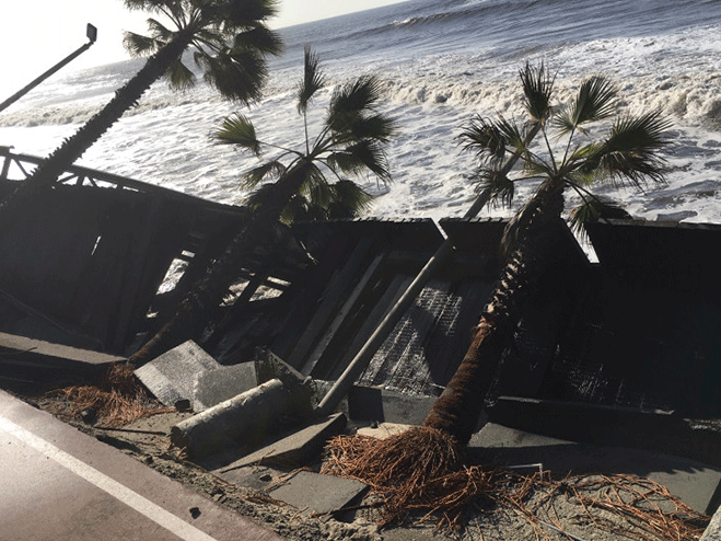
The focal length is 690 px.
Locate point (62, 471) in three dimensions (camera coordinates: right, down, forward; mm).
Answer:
(-2250, 1518, 5204)

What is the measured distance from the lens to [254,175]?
12.9 m

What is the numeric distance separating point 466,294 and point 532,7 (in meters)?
56.5

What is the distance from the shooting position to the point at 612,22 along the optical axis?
43.6 meters

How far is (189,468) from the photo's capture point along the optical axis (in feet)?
18.9

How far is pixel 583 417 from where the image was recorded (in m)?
6.37

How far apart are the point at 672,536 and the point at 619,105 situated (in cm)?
2290

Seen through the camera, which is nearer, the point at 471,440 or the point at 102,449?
the point at 102,449

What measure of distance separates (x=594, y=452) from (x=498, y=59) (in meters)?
37.2

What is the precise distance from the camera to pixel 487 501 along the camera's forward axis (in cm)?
517

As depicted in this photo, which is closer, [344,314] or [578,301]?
[578,301]

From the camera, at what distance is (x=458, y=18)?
66.8 m

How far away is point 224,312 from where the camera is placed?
12295mm

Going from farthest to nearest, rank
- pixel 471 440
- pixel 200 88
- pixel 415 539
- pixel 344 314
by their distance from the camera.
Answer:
1. pixel 200 88
2. pixel 344 314
3. pixel 471 440
4. pixel 415 539

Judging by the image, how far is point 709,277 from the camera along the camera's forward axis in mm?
7518

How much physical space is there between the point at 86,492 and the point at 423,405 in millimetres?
4057

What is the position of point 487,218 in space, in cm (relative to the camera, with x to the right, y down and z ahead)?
(179, -73, 967)

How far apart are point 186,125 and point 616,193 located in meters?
30.0

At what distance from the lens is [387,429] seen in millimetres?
6752

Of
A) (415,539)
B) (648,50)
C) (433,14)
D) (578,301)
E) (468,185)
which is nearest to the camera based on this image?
(415,539)

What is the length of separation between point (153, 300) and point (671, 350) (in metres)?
8.67

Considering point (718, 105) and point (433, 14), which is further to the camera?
point (433, 14)

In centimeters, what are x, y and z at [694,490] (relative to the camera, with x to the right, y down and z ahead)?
(243, 160, 499)
